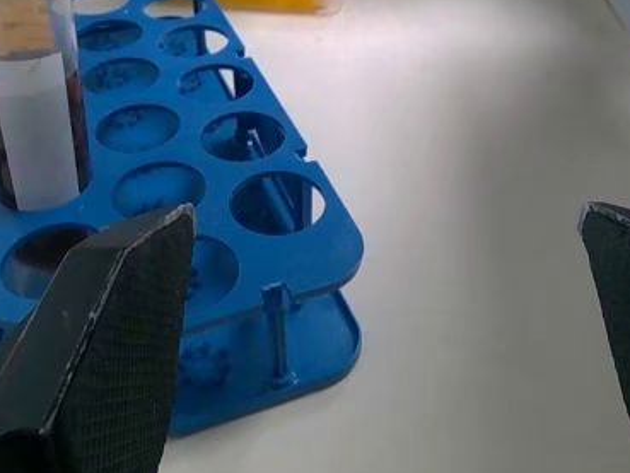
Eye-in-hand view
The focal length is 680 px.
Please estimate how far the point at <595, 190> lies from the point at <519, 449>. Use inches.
about 5.0 inches
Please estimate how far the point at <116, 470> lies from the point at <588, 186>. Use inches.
about 9.7 inches
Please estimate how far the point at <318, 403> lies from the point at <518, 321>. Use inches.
about 2.8 inches
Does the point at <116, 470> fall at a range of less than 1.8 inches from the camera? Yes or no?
no
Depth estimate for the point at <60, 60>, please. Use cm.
about 17.1 centimetres
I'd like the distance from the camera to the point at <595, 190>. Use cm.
about 27.3 centimetres
